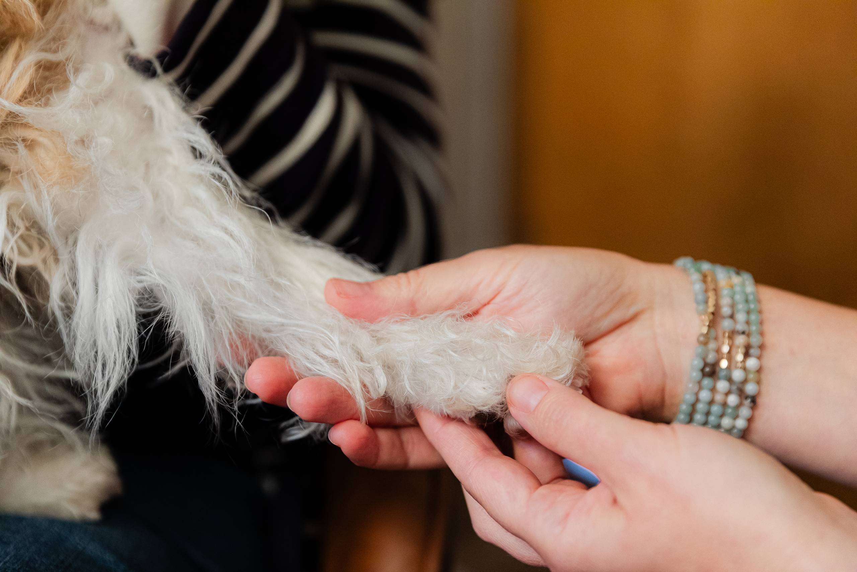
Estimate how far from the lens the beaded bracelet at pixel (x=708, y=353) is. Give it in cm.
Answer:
24.0 cm.
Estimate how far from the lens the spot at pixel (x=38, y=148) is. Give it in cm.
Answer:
18.7 cm.
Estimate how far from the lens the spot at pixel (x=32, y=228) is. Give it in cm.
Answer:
19.0 cm.
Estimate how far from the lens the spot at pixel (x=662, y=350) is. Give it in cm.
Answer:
25.2 cm.
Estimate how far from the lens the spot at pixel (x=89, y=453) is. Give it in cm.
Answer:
22.0 cm.
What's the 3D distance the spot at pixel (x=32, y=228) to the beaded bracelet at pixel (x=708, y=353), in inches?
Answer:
8.8 in.
